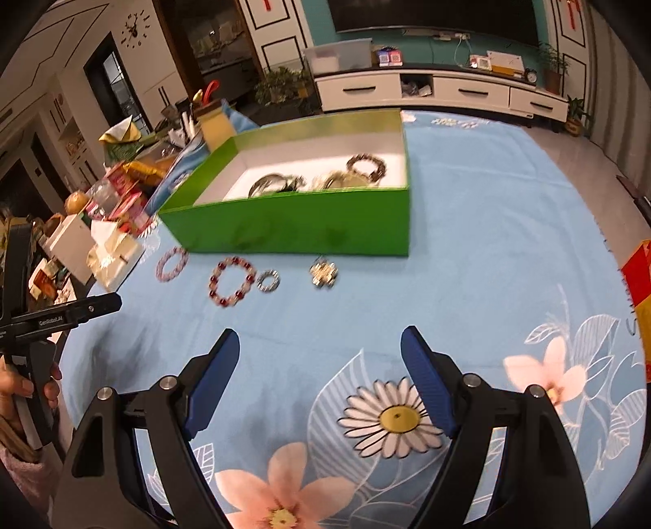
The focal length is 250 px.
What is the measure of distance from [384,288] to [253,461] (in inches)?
6.74

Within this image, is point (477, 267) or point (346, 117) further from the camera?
point (346, 117)

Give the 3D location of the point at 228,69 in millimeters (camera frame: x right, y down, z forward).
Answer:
(-1283, -2673, 2480)

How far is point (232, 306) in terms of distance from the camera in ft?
0.740

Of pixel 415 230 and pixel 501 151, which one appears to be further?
pixel 501 151

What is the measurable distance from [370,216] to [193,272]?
21.2 cm

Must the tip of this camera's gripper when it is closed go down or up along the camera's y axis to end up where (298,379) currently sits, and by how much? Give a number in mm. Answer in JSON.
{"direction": "down", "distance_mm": 47}

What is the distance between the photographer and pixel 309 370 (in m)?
0.171

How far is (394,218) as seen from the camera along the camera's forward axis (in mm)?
185

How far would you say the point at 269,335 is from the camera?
198 millimetres

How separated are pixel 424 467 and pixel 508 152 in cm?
44.0

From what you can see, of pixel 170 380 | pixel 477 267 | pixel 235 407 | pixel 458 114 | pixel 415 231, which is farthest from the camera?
pixel 458 114

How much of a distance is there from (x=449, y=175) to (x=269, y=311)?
0.891 ft

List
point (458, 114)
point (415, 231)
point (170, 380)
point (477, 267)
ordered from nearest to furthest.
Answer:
point (170, 380) < point (477, 267) < point (415, 231) < point (458, 114)

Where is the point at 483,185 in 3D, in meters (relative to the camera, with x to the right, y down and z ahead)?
(0.204, -0.099, 0.257)

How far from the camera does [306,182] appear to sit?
13.10 inches

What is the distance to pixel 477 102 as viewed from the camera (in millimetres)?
1250

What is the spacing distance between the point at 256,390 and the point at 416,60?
7.244ft

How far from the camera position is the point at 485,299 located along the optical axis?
0.171 meters

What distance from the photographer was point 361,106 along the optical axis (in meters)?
1.553

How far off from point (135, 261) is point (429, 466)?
441 mm

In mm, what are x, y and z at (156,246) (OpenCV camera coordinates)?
(-262, -28, 333)

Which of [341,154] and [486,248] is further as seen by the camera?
[341,154]

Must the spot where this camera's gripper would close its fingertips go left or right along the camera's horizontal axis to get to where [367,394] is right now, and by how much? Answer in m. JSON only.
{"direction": "right", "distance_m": 0.029}

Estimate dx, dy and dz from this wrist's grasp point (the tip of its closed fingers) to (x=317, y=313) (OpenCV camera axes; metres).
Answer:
(-0.004, 0.004, 0.072)

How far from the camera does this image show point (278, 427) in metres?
0.147

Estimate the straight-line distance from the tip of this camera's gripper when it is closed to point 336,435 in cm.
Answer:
7.7
